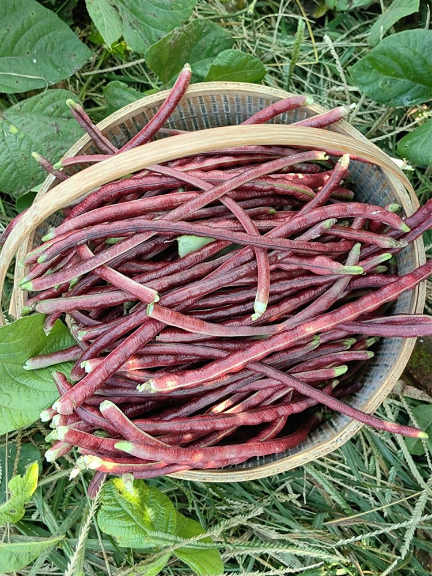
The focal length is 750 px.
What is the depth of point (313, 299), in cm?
61.2
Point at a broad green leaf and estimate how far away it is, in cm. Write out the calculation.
Location: (188, 49)
Edges: (149, 67), (227, 33)
Size in the image = √((227 − 149)² + (67 − 33)²) = 85 px
Real size ≈ 7.9 cm
Depth = focal length × real size ÷ size in the image = 750 × 7.9 ÷ 85 = 69.7 cm
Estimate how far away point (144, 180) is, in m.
0.60
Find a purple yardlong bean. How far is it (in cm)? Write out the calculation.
Location: (181, 212)
Edges: (20, 284), (317, 152)
Size in the image = √((317 − 20)² + (284 − 152)²) = 325 px
Real size ≈ 25.3 cm
Depth = focal length × real size ÷ size in the image = 750 × 25.3 ÷ 325 = 58.4 cm
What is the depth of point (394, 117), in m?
0.74
